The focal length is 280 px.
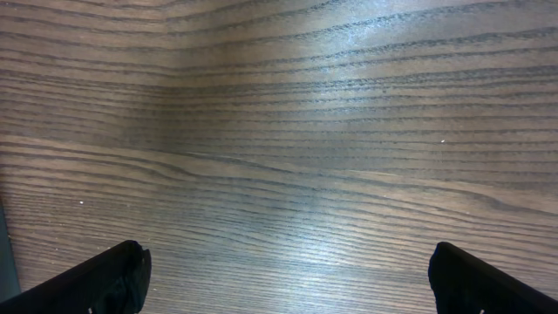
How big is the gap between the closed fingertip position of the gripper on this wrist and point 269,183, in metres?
0.09

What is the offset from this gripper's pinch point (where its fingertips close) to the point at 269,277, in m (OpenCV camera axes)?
(-0.007, 0.054, 0.112)

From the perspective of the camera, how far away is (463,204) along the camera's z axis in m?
0.18

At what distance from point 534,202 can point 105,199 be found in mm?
282

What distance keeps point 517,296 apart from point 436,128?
0.12 m

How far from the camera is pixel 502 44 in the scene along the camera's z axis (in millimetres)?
151

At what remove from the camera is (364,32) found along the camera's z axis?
15.2 centimetres

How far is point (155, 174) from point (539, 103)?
23.4cm

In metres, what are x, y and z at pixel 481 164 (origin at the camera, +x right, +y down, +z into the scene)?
(0.125, 0.004, 0.174)

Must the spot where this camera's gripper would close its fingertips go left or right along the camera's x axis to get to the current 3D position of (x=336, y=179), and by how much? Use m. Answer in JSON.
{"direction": "right", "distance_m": 0.037}

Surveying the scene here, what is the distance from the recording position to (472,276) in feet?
0.24

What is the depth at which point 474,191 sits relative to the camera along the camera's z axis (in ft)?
0.59

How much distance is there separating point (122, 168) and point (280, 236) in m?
0.11

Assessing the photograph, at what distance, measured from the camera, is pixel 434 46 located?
15.3 cm

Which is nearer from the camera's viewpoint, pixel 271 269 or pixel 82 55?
pixel 82 55

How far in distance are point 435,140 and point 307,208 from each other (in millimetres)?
89

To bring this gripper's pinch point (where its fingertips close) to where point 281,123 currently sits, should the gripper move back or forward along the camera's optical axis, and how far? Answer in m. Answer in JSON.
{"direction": "forward", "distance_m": 0.074}

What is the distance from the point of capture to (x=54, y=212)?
19.5 cm

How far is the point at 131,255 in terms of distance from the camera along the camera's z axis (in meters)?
0.09

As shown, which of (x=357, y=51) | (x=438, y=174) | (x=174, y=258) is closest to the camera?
(x=357, y=51)

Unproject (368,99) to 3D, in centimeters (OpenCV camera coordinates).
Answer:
(5.1, -3.3, 16.3)

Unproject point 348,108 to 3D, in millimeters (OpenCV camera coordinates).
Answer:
(40, -29, 165)

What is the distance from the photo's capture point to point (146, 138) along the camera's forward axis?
17.5 centimetres

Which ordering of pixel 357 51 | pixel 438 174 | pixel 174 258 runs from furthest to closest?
1. pixel 174 258
2. pixel 438 174
3. pixel 357 51

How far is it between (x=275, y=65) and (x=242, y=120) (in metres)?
0.04

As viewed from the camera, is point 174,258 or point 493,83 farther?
point 174,258

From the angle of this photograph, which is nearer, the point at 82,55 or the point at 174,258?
the point at 82,55
